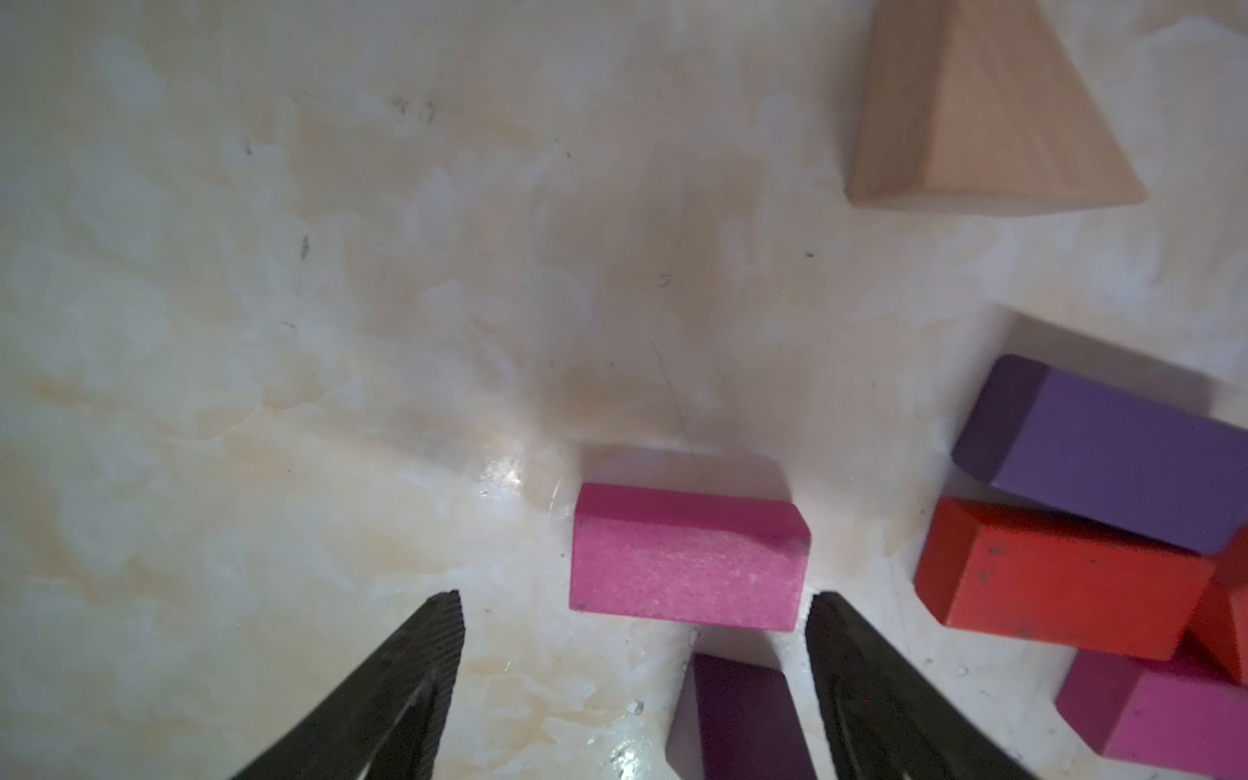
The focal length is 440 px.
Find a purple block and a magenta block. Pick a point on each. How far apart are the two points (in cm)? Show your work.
Purple block: pixel (1068, 442), depth ≈ 10.3 cm
Magenta block: pixel (673, 556), depth ≈ 11.1 cm
Offset across the image ≈ 9.7 cm
Depth offset = 11.1 − 10.3 = 0.8 cm
Total distance = √(offset across the image² + depth offset²) = √(9.7² + 0.8²) = 9.7 cm
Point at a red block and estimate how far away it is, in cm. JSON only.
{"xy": [1020, 572], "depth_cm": 11.1}
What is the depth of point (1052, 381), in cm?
10.0
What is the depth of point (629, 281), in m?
0.112
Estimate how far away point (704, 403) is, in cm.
11.8
